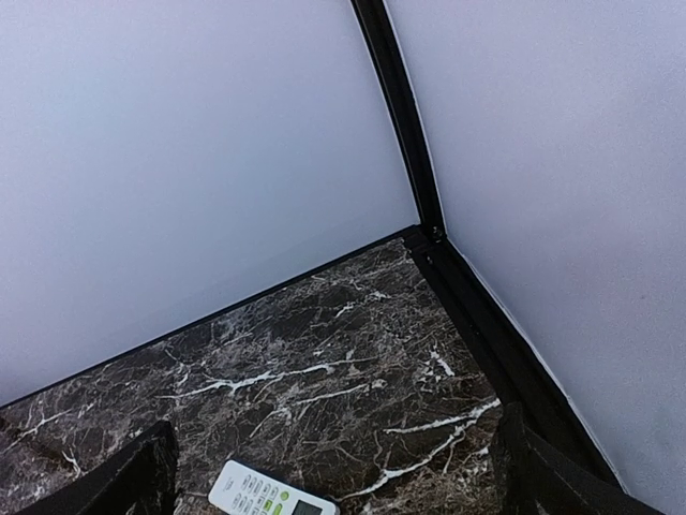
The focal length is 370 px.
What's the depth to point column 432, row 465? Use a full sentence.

Looking through the camera, point column 432, row 465 is about 291 millimeters away.

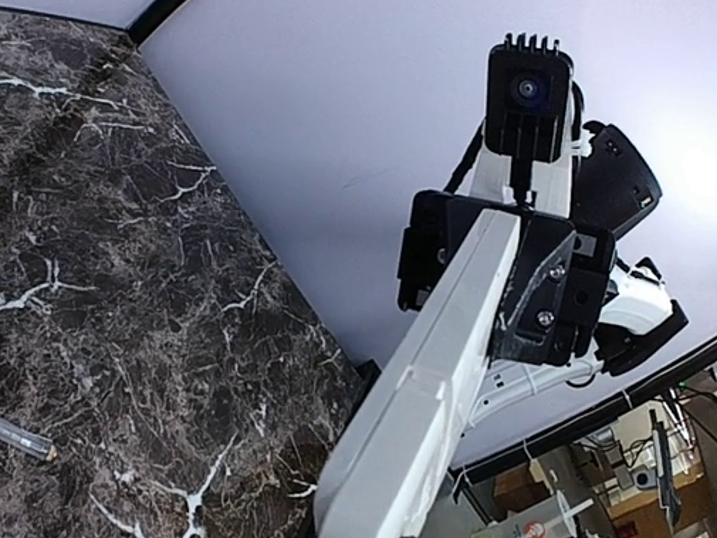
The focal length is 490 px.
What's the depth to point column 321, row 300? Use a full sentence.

Looking through the camera, point column 321, row 300 is about 817 millimeters away.

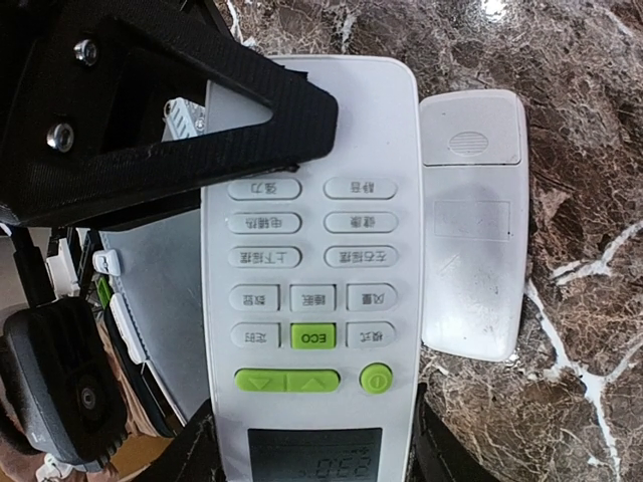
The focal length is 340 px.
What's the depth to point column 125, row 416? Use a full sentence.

Looking through the camera, point column 125, row 416 is about 101 millimeters away.

